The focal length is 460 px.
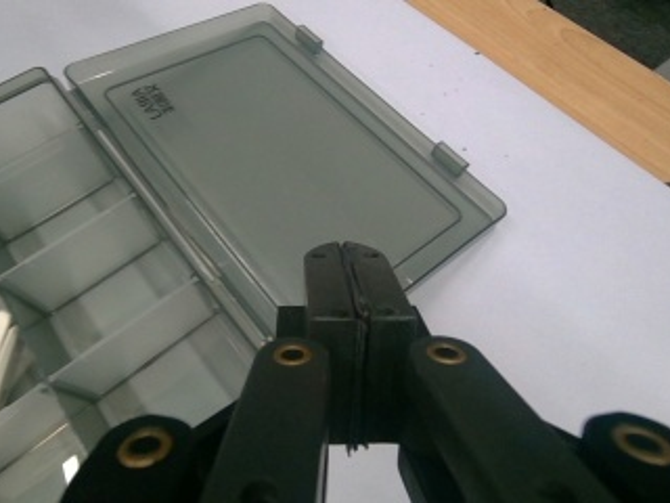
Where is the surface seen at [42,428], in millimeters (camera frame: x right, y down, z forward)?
(-114, 69, 169)

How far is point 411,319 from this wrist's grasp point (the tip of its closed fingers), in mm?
35

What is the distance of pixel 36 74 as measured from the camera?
0.693 ft

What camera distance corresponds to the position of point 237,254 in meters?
0.22

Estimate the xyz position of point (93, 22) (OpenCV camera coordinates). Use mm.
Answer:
(-160, -152, 288)

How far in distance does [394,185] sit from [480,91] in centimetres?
8.8

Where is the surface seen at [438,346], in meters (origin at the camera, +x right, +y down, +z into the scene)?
(0.016, 0.015, 0.075)

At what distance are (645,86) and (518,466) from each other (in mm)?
345

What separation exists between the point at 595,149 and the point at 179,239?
0.23 m

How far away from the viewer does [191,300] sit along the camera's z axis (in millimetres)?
178

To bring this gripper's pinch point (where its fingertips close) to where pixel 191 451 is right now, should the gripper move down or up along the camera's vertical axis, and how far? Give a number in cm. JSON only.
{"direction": "down", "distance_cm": 1.8}

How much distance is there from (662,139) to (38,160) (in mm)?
348

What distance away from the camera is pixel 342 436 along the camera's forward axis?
0.08 m

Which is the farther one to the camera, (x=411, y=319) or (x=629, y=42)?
(x=629, y=42)

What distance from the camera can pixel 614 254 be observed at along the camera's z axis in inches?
9.26

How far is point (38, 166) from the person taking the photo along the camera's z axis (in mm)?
196

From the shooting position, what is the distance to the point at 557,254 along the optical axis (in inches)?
9.16

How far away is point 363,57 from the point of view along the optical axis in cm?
28.5

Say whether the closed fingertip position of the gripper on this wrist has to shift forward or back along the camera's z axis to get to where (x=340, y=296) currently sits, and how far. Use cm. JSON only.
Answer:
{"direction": "back", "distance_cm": 2.8}

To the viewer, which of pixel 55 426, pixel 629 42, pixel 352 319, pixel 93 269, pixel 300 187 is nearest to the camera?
pixel 352 319

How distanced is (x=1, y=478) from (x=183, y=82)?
0.22m

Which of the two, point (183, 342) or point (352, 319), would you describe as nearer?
point (352, 319)

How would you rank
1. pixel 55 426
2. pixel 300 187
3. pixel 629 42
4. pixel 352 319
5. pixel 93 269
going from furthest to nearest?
pixel 629 42
pixel 300 187
pixel 93 269
pixel 55 426
pixel 352 319

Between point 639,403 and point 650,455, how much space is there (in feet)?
0.59

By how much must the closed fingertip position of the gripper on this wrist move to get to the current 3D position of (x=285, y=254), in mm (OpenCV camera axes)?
(-25, -5, 109)

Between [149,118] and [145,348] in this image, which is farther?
[149,118]

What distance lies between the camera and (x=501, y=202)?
9.55 inches
